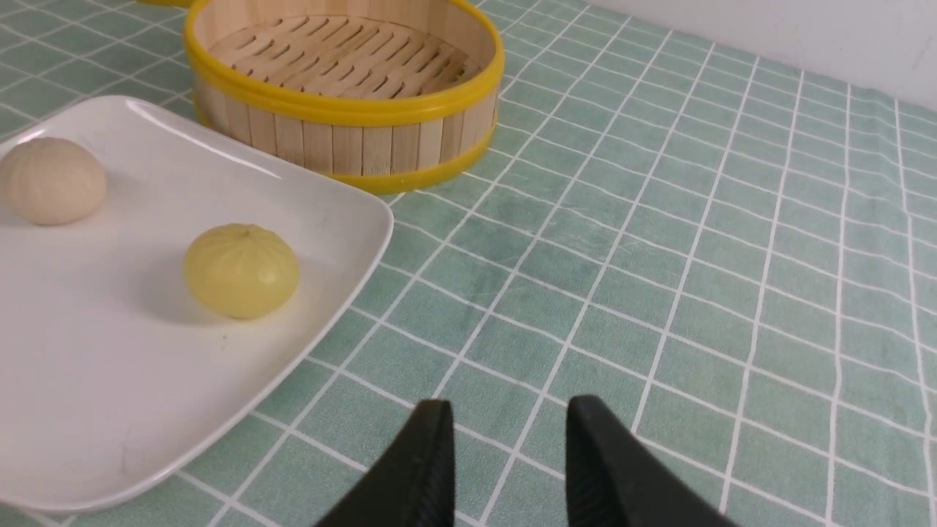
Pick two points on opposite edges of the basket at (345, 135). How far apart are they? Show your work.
Actual span ~ 20.4 cm
Opposite edges: (195, 97), (498, 97)
Span in pixels = 498 - 195 = 303 px
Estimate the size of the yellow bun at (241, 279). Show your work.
Actual span ~ 4.8 cm
Opposite edges: (241, 224), (241, 320)
Span in pixels = 320 - 224 = 96 px
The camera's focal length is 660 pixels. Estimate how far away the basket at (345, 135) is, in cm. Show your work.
Distance from the camera = focal length * actual span / span in pixels = 660 * 20.4 / 303 = 44.4 cm
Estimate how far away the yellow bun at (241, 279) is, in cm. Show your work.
Distance from the camera = focal length * actual span / span in pixels = 660 * 4.8 / 96 = 33.0 cm
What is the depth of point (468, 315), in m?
0.38
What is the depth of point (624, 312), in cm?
39.7
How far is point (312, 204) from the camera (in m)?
0.41
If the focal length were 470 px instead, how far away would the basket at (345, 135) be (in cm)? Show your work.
Distance from the camera = focal length * actual span / span in pixels = 470 * 20.4 / 303 = 31.6 cm
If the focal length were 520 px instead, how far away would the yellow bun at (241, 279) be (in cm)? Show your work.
Distance from the camera = focal length * actual span / span in pixels = 520 * 4.8 / 96 = 26.0 cm
